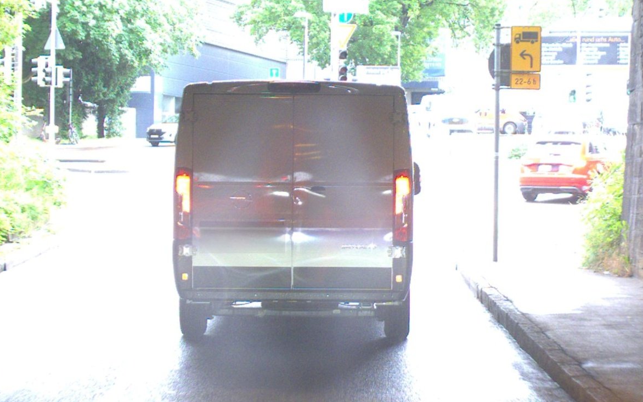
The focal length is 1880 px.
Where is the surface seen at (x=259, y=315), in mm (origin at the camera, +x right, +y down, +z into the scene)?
(-533, 972, 16139)

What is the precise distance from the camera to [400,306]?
1522 cm

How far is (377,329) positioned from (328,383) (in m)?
1.99

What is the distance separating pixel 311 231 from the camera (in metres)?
15.3

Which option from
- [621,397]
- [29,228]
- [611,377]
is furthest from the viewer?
[29,228]

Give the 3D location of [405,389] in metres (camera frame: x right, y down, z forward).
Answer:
(0.58, 1.28, 12.84)

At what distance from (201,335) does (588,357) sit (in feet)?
10.9

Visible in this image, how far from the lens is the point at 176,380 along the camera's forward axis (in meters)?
13.3

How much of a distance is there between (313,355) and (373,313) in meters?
0.70

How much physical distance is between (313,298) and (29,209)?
13.5m

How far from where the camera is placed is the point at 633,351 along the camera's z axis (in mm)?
13948

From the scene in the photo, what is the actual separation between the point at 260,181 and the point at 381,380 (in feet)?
8.44

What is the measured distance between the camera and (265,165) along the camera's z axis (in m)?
15.3

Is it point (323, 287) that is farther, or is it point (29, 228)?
point (29, 228)

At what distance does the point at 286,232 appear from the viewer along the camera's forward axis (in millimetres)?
15299

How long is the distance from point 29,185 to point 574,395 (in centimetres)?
1804

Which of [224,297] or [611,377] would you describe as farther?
[224,297]

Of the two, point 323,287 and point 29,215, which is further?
point 29,215

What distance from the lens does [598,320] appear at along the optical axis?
54.7 feet

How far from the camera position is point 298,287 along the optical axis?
15.3m

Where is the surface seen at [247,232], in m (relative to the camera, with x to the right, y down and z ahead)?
(-0.60, 0.25, 15.32)

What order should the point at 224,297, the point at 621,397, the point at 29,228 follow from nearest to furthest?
the point at 621,397, the point at 224,297, the point at 29,228

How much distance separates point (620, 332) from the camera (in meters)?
15.5
